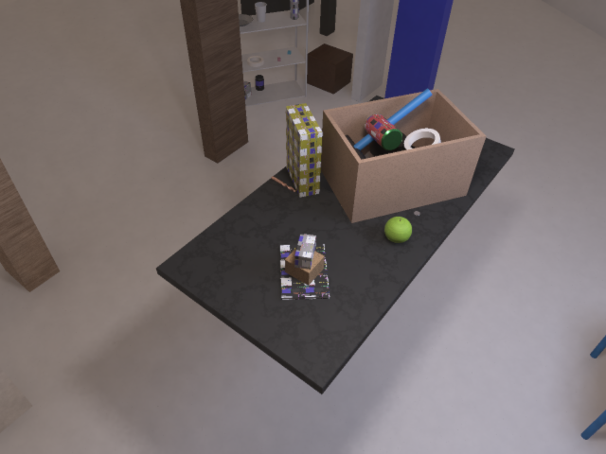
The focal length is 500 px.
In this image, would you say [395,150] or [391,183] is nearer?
[391,183]

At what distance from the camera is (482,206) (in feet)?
9.08

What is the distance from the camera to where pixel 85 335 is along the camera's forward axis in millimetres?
2160

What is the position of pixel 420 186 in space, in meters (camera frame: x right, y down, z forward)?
(0.338, -0.115, 1.438)

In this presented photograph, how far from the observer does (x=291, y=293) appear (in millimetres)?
1258

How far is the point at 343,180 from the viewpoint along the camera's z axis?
4.698ft

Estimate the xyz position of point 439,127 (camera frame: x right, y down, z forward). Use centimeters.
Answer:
(42.8, -31.2, 156.9)

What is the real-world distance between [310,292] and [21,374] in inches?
57.91

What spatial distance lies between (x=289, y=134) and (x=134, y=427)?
1.26 meters

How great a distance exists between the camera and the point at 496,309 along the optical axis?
7.517 ft

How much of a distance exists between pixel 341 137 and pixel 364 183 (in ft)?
0.46

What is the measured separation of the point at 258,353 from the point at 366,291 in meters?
0.98

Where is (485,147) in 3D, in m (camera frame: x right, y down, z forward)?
(0.620, -0.272, 1.712)

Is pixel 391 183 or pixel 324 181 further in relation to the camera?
pixel 324 181

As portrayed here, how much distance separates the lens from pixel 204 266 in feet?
4.36

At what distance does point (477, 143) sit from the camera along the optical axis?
138.9 centimetres

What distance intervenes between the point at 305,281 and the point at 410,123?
0.66 metres

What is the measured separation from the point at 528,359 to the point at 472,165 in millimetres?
1098

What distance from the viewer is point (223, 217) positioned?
4.785 feet

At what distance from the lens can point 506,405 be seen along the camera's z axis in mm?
1976

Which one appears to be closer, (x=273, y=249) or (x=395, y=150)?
(x=273, y=249)
